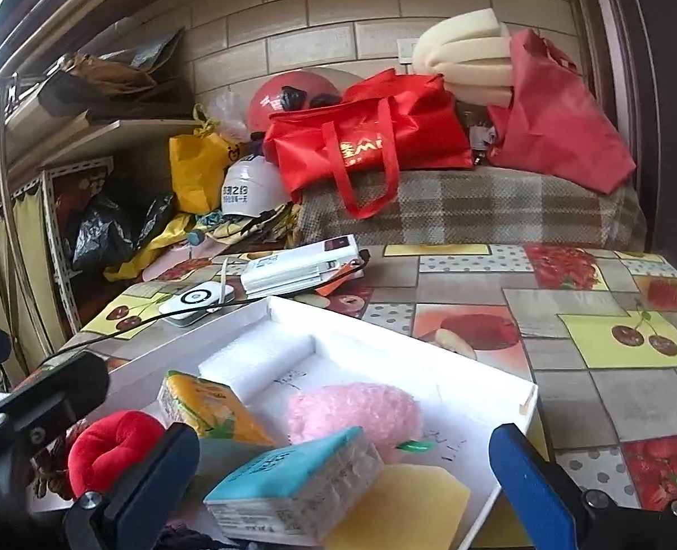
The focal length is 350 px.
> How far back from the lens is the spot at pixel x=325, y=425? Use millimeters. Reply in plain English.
Close to 154 millimetres.
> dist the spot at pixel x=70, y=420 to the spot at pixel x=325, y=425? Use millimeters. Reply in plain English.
approx 115 millimetres
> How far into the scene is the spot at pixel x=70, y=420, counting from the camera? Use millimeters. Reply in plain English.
Its depth is about 69 millimetres.
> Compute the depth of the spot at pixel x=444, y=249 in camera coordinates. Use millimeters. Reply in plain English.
497 millimetres from the camera.
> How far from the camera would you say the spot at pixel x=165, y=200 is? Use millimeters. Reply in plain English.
Approximately 843 millimetres.
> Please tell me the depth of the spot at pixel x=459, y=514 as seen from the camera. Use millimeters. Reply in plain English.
109 millimetres, roughly.
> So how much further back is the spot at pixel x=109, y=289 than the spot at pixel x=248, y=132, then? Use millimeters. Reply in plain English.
Looks like 139 millimetres.
